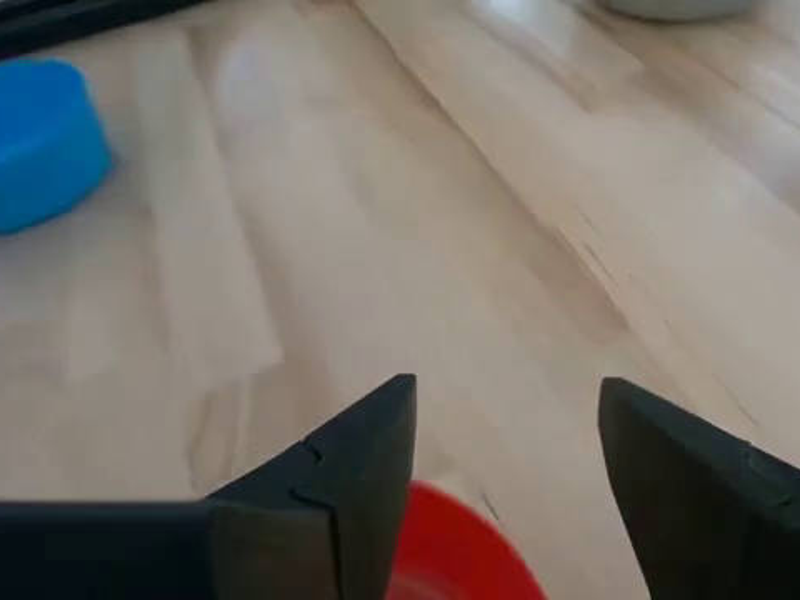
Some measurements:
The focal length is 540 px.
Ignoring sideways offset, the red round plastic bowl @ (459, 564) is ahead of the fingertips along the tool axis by 3.1 cm.
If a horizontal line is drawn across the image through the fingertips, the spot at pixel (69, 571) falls below it.
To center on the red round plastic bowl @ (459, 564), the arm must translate left.
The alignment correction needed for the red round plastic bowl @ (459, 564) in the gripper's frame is 1.3 cm to the left and 7.7 cm down.
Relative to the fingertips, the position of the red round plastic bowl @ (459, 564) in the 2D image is lower.
